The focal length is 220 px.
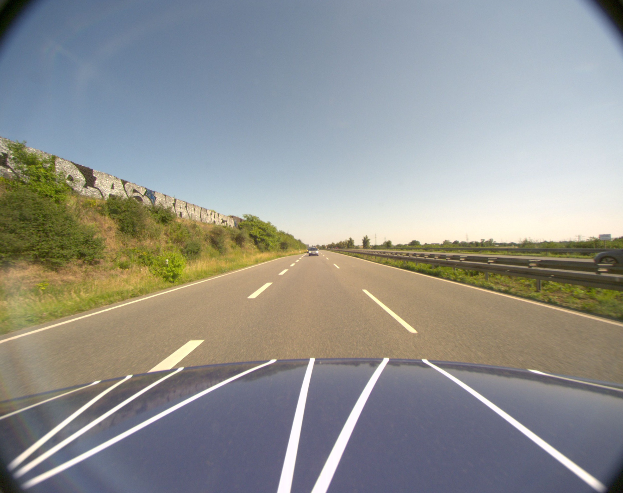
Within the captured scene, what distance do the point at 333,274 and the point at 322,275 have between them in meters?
0.72

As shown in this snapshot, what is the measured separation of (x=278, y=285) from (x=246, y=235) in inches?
976

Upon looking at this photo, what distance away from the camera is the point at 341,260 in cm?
2449

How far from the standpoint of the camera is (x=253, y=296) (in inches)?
305

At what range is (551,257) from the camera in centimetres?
1836

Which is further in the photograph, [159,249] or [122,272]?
[159,249]

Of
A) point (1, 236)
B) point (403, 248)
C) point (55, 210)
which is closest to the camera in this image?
point (1, 236)

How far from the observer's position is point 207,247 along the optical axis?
22.3 metres

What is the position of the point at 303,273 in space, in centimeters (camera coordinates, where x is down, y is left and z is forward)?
(158, 60, 1423)

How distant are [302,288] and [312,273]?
16.5 ft

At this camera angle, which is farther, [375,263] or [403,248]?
[403,248]

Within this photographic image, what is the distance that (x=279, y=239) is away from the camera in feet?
178

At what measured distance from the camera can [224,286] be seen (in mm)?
10279

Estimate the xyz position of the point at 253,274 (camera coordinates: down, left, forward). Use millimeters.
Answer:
(1708, 4008, 14794)

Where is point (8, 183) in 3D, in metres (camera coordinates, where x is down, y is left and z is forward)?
(-3.08, 14.41, 10.37)

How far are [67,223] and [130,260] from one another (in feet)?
12.5

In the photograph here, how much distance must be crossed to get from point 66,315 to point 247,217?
133 ft

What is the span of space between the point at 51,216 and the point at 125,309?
19.5ft

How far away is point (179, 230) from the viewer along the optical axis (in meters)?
18.5

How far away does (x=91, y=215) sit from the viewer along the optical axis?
13351 mm

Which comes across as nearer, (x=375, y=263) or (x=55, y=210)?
(x=55, y=210)

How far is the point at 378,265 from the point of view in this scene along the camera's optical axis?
1775cm

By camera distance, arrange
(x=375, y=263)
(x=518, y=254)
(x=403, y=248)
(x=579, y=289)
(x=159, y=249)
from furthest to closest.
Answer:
(x=403, y=248) → (x=518, y=254) → (x=375, y=263) → (x=159, y=249) → (x=579, y=289)
